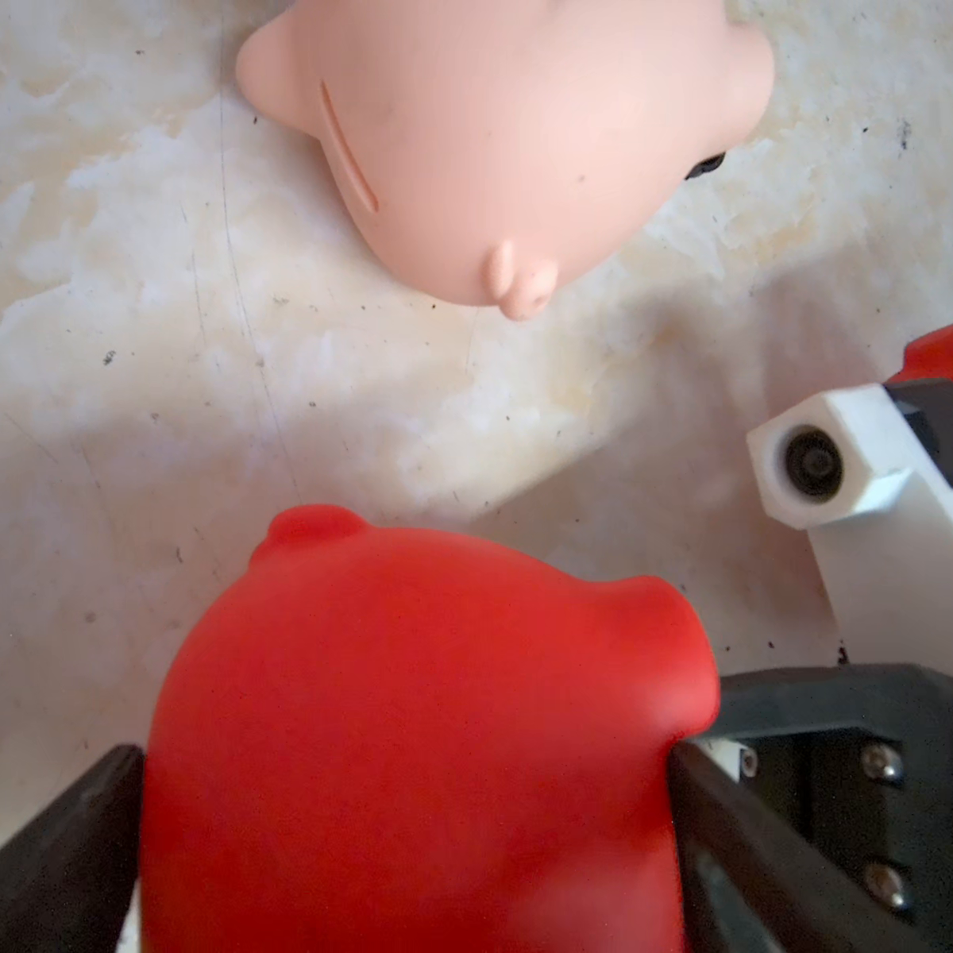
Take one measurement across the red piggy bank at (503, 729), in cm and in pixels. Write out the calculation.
True size ≈ 8.8 cm
Endpoints: (152, 729), (702, 729)
Size in the image = 702 - 152 = 550 px
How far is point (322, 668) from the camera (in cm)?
8.0
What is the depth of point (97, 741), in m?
0.139
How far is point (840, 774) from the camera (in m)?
0.116
